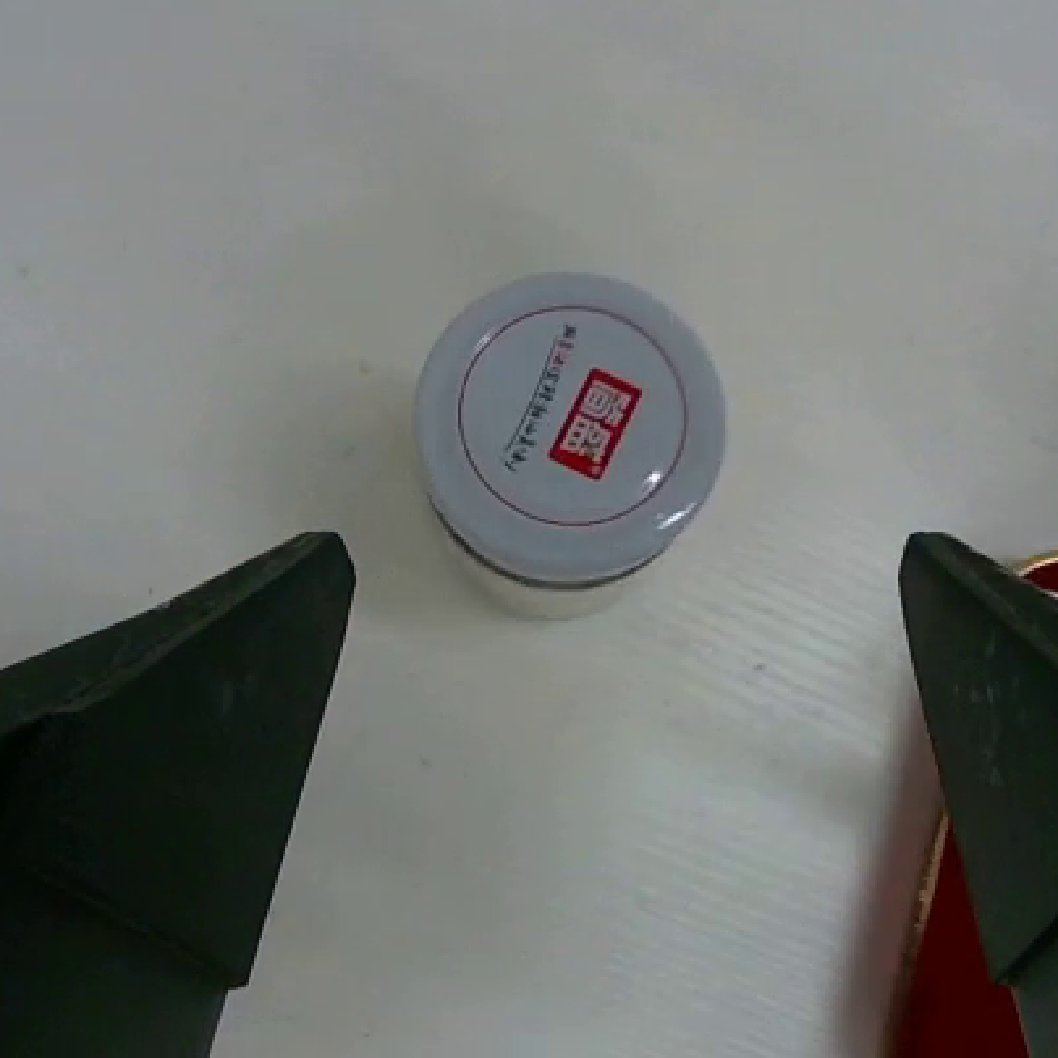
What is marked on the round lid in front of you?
It has a thin red circle around a red label with white characters and a line of small dark writing.
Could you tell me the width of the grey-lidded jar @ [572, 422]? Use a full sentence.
The real-world width of the grey-lidded jar @ [572, 422] is close to 0.063 meters.
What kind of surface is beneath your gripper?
It is a plain, whitish flat surface with a few small specks.
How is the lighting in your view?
Fairly dim and soft
